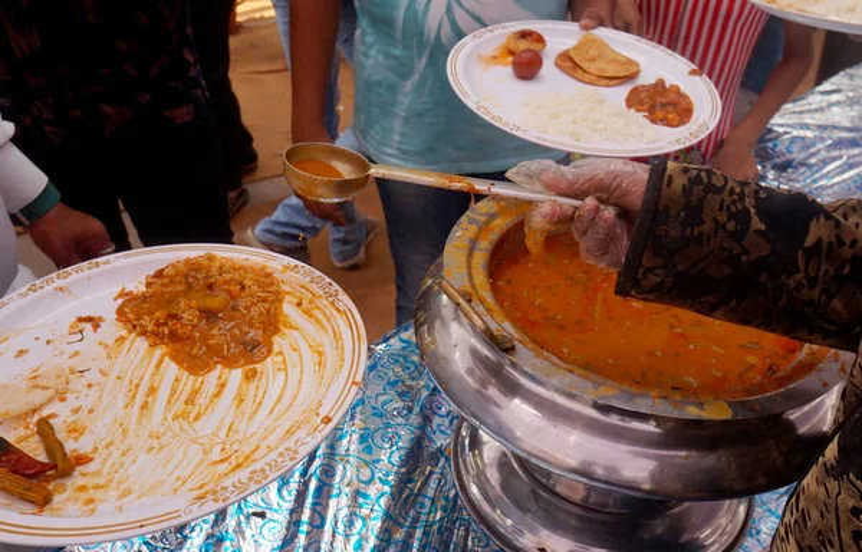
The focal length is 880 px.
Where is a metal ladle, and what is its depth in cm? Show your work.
Position in the image: (365, 171)
Edge pixels: (285, 166), (578, 200)
Size in the image = √((578 − 285)² + (200 − 166)²) = 295 px
Physical size ≈ 24.6 cm
Distance = focal length × physical size / size in the image = 880 × 24.6 / 295 = 73.4 cm
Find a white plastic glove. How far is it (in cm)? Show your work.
Position in the image: (591, 214)
Edge pixels: (506, 174), (637, 217)
Size in the image = √((637 − 506)² + (217 − 174)²) = 138 px
Physical size ≈ 10.0 cm
Distance = focal length × physical size / size in the image = 880 × 10.0 / 138 = 63.8 cm
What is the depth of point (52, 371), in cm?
70.8
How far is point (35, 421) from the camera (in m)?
0.665
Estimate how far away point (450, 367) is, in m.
0.624
